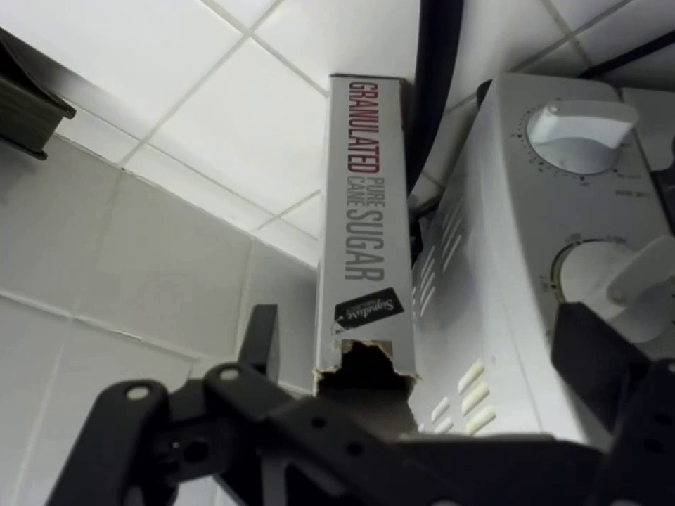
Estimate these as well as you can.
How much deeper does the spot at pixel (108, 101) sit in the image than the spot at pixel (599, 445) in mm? 136
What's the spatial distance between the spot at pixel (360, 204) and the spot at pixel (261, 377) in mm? 125
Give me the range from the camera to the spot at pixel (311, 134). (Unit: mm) 304
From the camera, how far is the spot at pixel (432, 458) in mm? 90
